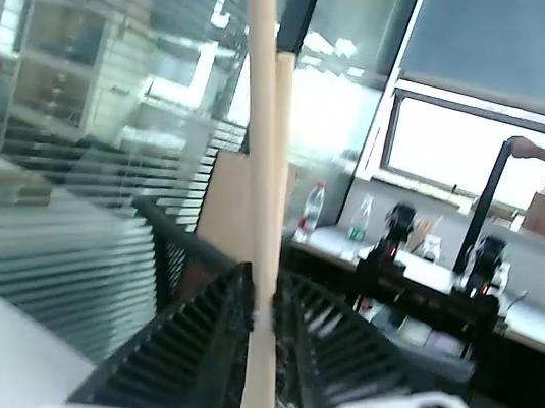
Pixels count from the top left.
Pixel (96,125) sits 92.8 centimeters from the camera.
Pixel (514,119) sits 168.9 centimeters from the camera.
Pixel (9,40) sits 75.9 centimeters from the camera.
Pixel (95,249) sits 100.9 centimeters from the camera.
Pixel (183,149) sits 113.7 centimeters from the camera.
